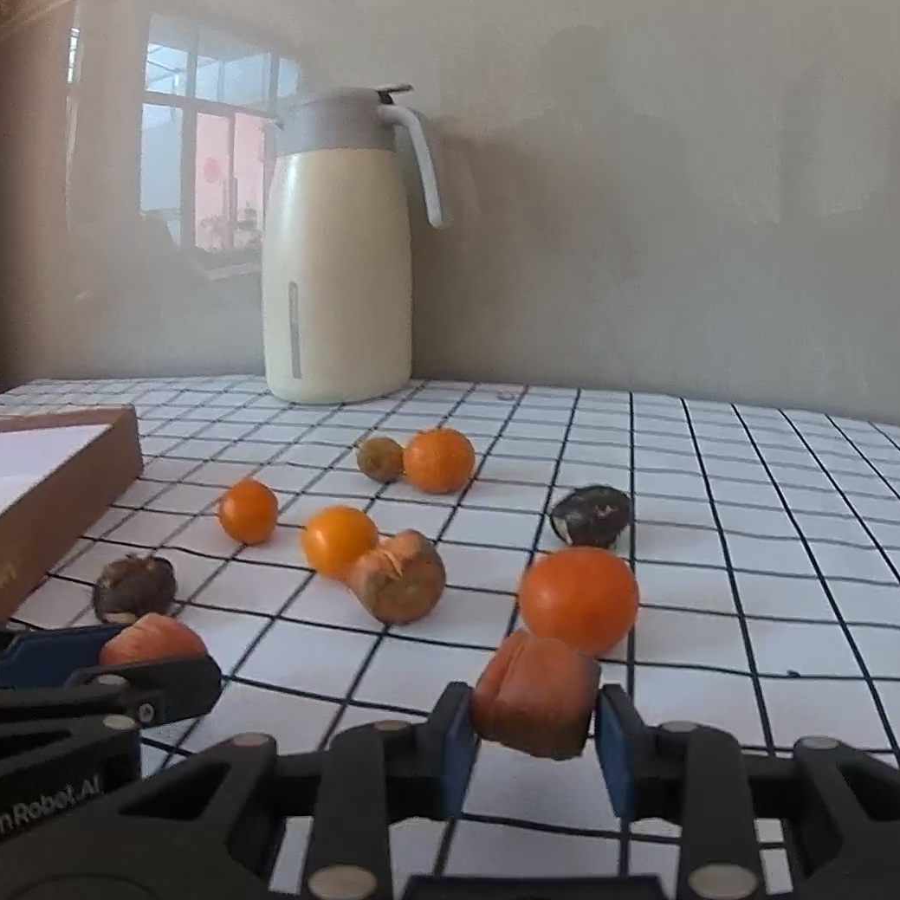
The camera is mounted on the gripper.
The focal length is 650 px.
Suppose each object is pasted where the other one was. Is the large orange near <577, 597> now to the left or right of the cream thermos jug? left
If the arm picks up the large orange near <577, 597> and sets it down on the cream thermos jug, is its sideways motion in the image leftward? yes
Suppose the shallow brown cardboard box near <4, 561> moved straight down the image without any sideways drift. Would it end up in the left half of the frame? yes
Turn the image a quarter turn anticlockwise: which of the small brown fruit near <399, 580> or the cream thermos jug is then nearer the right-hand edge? the small brown fruit
